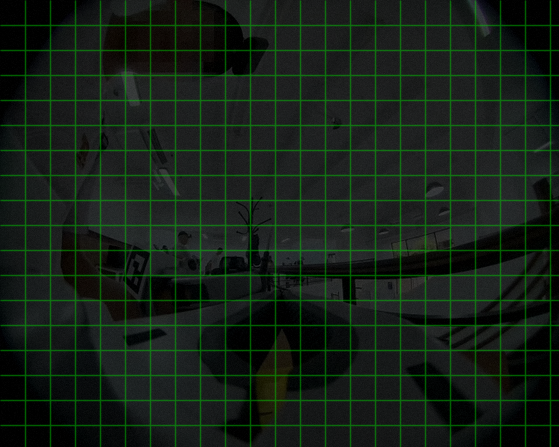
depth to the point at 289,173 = 4.38 m.
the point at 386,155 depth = 3.24 m.
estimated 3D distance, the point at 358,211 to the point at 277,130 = 5.82 m.
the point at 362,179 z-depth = 4.50 m.
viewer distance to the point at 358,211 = 6.45 m.
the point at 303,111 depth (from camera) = 2.35 m.
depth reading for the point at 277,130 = 2.81 m.
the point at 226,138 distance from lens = 2.61 m.
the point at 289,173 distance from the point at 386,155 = 3.25 m.
